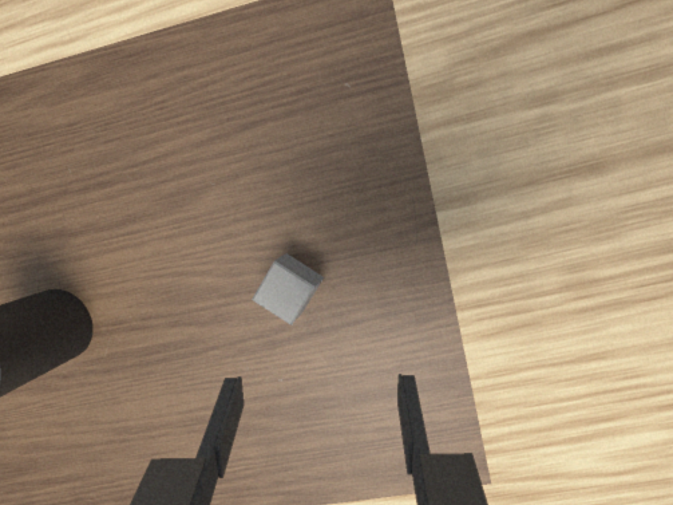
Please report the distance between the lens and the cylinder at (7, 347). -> approximately 23.7cm
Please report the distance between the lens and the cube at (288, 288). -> approximately 24.7cm
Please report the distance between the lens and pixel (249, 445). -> approximately 28.8cm
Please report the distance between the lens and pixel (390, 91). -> approximately 24.6cm
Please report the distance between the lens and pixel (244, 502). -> approximately 29.5cm
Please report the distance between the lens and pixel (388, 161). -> approximately 25.1cm
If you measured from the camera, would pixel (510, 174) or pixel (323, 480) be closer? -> pixel (510, 174)
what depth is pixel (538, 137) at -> approximately 23.8cm
